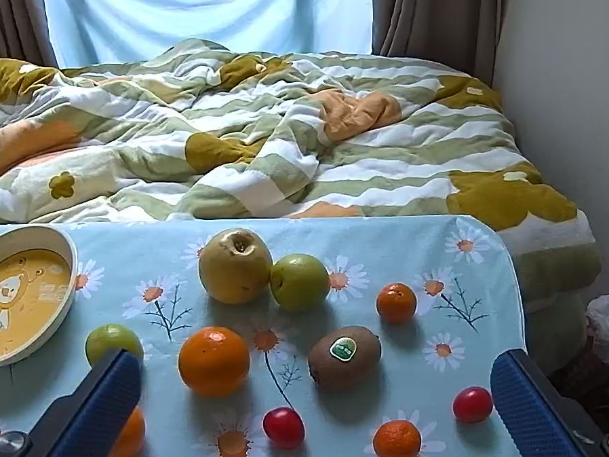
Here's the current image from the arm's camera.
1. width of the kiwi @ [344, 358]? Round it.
approx. 6 centimetres
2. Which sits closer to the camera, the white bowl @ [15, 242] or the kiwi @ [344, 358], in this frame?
the kiwi
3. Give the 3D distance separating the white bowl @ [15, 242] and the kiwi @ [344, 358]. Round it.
approx. 42 centimetres
